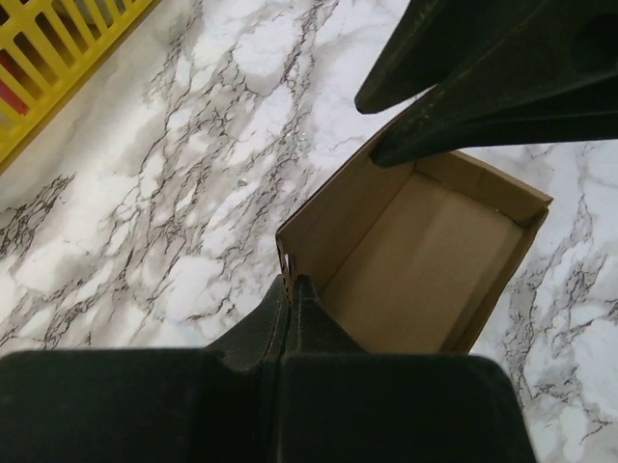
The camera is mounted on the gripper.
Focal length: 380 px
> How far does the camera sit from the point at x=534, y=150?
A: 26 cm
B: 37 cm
A
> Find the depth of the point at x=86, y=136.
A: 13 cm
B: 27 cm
B
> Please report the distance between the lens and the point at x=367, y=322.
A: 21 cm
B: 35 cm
A
